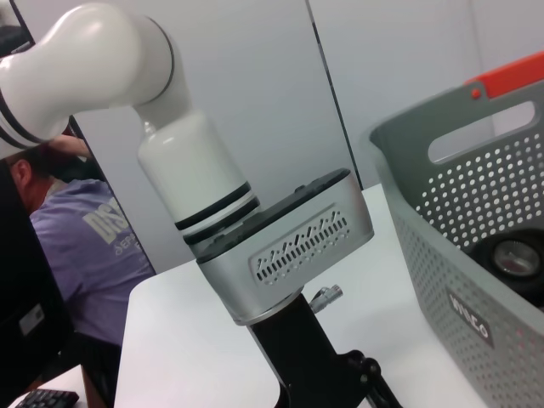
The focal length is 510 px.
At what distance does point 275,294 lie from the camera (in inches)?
13.09

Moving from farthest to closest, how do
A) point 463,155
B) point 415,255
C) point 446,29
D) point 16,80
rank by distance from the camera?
point 446,29
point 463,155
point 415,255
point 16,80

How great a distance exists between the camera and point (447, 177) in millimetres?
507

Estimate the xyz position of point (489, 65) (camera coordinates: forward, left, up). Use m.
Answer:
(0.762, -0.311, 0.207)

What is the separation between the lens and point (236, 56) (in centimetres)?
77.1

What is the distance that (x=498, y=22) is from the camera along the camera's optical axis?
71.1cm

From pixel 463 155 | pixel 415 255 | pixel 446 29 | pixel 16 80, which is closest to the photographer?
pixel 16 80

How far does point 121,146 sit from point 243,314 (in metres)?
0.533

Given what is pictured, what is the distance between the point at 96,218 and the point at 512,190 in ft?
3.216

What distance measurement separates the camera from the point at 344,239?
340 millimetres

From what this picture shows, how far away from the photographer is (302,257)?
1.093ft

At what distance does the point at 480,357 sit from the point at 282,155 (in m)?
0.534

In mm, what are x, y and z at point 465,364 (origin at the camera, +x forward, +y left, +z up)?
(408, -148, -123)

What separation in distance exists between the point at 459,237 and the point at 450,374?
150mm

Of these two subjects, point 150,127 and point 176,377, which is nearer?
point 150,127

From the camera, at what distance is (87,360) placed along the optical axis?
1217 millimetres

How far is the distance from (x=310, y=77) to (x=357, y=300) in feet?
1.247

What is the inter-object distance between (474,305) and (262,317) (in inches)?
5.39

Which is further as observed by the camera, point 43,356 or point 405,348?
point 43,356

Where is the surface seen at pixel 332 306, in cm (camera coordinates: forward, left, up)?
(57.7, -6.2, -11.1)

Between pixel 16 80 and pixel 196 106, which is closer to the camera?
pixel 16 80

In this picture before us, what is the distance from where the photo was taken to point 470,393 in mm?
416

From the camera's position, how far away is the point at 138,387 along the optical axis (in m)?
0.574
